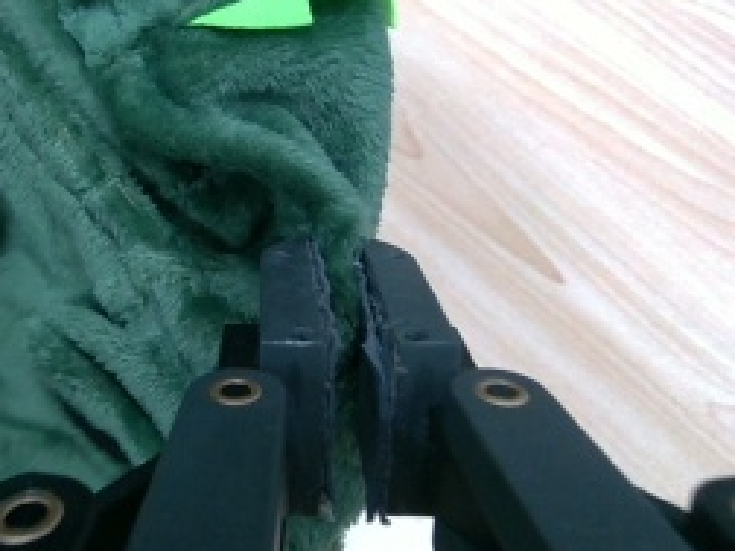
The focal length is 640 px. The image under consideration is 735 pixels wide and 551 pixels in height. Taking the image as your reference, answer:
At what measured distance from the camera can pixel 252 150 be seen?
96 millimetres

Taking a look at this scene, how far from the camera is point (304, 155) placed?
0.322 ft

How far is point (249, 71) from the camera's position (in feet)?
0.337

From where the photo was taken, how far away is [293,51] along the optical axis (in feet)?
0.344

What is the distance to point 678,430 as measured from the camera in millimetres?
234

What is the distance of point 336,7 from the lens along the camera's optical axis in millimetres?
113

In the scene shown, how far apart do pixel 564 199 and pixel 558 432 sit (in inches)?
8.17

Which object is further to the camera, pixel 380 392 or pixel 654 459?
pixel 654 459

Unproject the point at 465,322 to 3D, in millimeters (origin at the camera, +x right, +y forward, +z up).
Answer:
(34, 235, -16)

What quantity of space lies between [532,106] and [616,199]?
0.170 ft

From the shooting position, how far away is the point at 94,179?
107 mm

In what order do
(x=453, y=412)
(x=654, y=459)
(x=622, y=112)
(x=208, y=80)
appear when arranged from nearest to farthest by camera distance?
(x=453, y=412) → (x=208, y=80) → (x=654, y=459) → (x=622, y=112)

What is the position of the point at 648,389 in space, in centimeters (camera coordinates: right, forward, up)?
(9.7, 23.8, -3.9)

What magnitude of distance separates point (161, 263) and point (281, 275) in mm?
24

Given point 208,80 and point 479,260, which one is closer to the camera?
point 208,80

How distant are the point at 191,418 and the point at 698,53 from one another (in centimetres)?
31.6

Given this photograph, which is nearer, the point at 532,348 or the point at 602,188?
the point at 532,348

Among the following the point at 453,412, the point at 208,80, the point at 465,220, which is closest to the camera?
the point at 453,412

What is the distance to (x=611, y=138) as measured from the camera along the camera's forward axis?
279 mm

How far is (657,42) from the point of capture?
1.003 ft

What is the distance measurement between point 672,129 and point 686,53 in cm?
4.7

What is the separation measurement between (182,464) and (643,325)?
8.71 inches

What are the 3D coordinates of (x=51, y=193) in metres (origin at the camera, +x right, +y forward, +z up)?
(-0.058, 0.109, 0.015)
